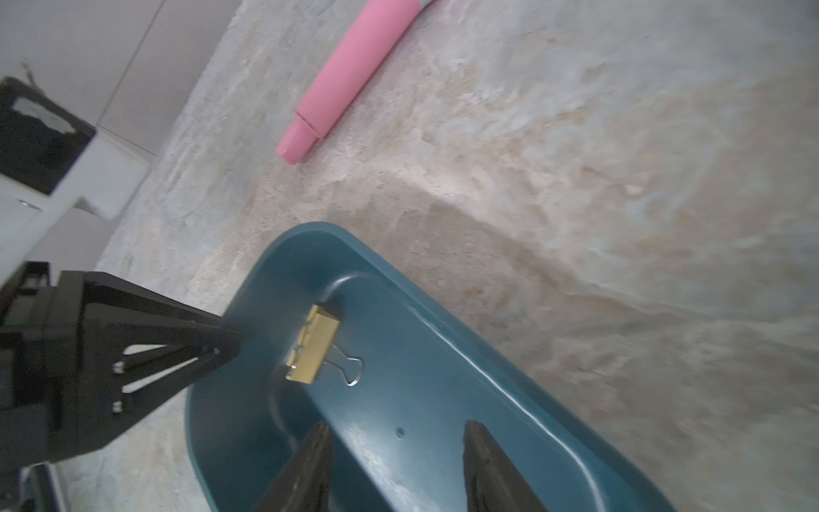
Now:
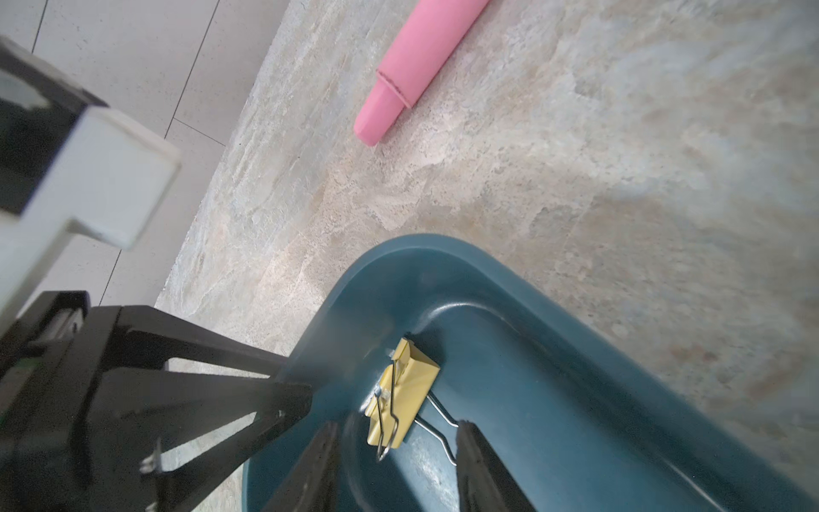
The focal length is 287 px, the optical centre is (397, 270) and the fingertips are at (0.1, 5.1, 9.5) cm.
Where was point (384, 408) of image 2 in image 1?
[299, 354]
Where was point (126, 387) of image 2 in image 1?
[106, 310]
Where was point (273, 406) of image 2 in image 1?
[210, 344]
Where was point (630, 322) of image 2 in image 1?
[446, 278]
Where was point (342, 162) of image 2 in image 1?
[269, 176]
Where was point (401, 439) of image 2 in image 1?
[313, 376]
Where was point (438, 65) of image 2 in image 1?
[341, 111]
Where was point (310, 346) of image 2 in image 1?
[240, 306]
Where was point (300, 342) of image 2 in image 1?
[231, 303]
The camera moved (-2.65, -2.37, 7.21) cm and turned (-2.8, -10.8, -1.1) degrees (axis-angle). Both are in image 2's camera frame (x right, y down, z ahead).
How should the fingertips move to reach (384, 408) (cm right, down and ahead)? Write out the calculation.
Same point in image 1: (299, 354)
Lens distortion: small
With the camera's turn undone = (299, 354) rotated by (2.8, 10.8, 1.1) degrees = (356, 334)
Shift in y = 334 - 408 = -74 px
Pixels from centre = 334 - 270 = 64 px
Depth = (focal length * move down - pixels from centre * move ahead) / shift = (287 * (-2.37) - 64 * 7.21) / (-74) = (-680.19 - 461.44) / (-74) = -1141.63 / (-74) = 15.4 cm
Right of the camera: about -0.6 cm
Down from the camera: about 6.8 cm
From the fingertips = (right, down, depth) - fingertips = (-0.6, 6.8, 15.4) - (0.1, 5.1, 9.5) = (-0.7, 1.7, 5.9) cm
Between the fingers? no
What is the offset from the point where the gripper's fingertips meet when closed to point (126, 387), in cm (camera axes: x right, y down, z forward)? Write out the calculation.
Same point in image 1: (106, 310)
Lens distortion: small
With the camera's turn undone = (106, 310) rotated by (2.8, 10.8, 1.1) degrees = (200, 287)
Shift in y = 287 - 387 = -100 px
Pixels from centre = 287 - 270 = 17 px
Depth = (focal length * move down - pixels from centre * move ahead) / shift = (287 * (-2.37) - 17 * 7.21) / (-100) = (-680.19 - 122.57) / (-100) = -802.76 / (-100) = 8.0 cm
Right of the camera: about -7.6 cm
Down from the camera: about 3.0 cm
From the fingertips = (right, down, depth) - fingertips = (-7.6, 3.0, 8.0) - (0.1, 5.1, 9.5) = (-7.7, -2.1, -1.5) cm
Between the fingers? no
